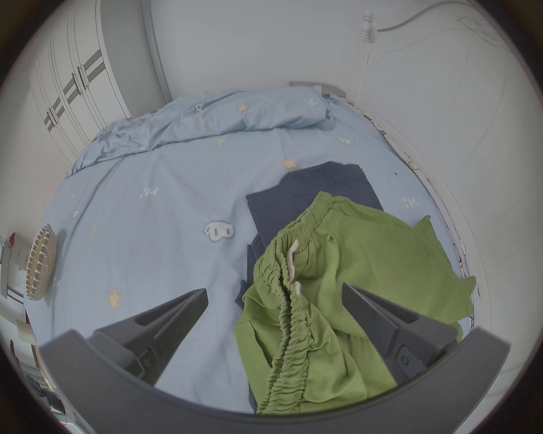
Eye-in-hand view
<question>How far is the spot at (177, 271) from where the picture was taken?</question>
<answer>The spot at (177, 271) appears at a camera distance of 19.1 centimeters.</answer>
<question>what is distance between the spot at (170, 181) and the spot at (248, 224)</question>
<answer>A string stretched from the spot at (170, 181) to the spot at (248, 224) would measure 22.8 centimeters.</answer>
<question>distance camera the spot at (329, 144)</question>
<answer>The distance between the lens and the spot at (329, 144) is 36.6 centimeters.</answer>
